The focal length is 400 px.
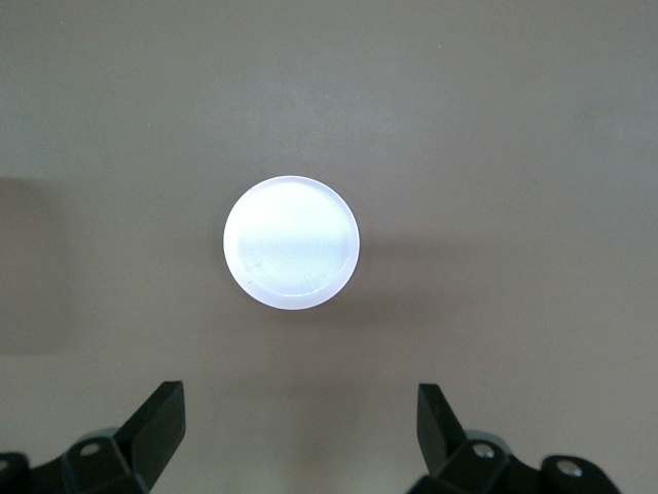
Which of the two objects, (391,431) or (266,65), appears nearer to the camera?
(266,65)

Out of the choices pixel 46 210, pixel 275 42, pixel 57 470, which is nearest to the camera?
pixel 57 470

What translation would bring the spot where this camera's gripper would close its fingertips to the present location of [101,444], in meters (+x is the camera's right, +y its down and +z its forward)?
(-0.055, -0.004, -0.051)

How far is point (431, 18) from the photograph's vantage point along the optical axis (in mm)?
505

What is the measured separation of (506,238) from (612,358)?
24.8 centimetres

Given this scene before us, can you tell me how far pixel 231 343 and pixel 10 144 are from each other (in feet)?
1.317

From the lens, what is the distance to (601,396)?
59.3 cm

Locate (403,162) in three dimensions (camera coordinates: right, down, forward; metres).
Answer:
(0.097, -0.117, 0.536)

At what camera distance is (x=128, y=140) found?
0.529 meters

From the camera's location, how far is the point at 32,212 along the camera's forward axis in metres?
0.545

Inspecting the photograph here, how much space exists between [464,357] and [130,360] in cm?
49.2

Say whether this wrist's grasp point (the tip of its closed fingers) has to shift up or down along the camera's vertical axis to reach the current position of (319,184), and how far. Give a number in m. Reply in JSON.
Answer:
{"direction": "up", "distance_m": 0.144}

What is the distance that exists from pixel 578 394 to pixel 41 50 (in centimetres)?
88.8

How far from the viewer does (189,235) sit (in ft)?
1.809

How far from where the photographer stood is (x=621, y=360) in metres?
0.584

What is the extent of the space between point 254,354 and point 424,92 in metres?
0.434

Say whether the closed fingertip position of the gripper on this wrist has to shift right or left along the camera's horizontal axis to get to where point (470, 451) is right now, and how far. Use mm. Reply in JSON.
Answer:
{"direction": "right", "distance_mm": 48}

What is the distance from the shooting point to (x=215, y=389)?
59.1 cm

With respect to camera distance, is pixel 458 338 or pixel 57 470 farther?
pixel 458 338

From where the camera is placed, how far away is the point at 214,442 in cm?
60.5

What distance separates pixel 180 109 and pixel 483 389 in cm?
58.5

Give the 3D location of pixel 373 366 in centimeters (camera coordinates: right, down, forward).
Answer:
(6.2, 17.4, 58.4)

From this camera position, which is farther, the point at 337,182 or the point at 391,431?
the point at 391,431

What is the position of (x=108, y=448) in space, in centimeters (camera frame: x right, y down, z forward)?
(-6.0, 5.4, 10.6)

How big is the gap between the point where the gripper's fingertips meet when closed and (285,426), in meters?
0.488

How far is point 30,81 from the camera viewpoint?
1.694 feet

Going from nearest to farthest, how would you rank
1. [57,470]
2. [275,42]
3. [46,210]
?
[57,470] → [275,42] → [46,210]
